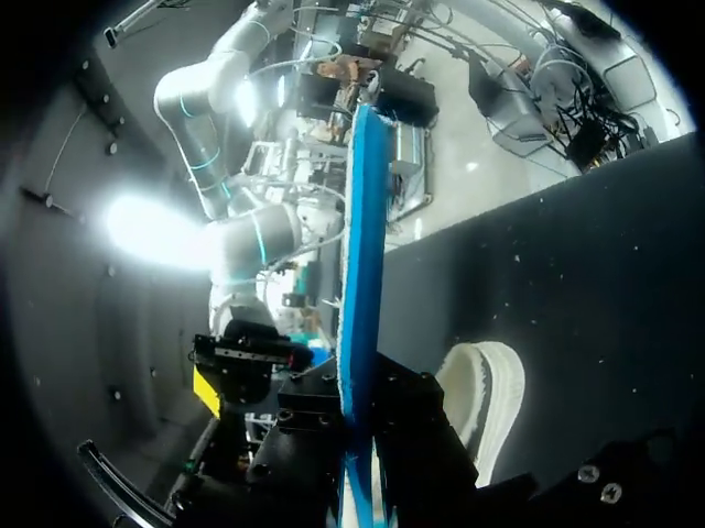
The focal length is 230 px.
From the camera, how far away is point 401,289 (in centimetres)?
42.7

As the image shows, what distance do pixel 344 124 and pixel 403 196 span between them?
0.928 meters

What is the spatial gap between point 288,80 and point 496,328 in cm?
694.5

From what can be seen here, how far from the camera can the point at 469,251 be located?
25.0 centimetres

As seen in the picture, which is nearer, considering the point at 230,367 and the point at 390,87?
the point at 230,367

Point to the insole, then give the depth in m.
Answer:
(362, 219), 0.061 m

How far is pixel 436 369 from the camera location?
0.282m

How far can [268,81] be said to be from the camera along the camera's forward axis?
165.14 inches

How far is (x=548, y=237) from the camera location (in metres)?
0.145

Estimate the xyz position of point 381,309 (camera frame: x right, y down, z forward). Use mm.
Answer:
(49, 85, 511)

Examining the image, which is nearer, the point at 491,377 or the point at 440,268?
the point at 491,377

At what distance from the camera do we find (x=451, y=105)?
139.8 cm

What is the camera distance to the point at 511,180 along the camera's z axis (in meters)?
0.913

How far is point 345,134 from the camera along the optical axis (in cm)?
210.1

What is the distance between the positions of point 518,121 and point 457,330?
80.7 centimetres

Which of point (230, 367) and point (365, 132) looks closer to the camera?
point (365, 132)

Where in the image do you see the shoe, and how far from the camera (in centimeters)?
(487, 384), 14.8 centimeters

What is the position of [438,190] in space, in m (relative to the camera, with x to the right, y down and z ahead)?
(0.595, -0.604, 1.604)

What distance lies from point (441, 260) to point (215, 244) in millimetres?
338
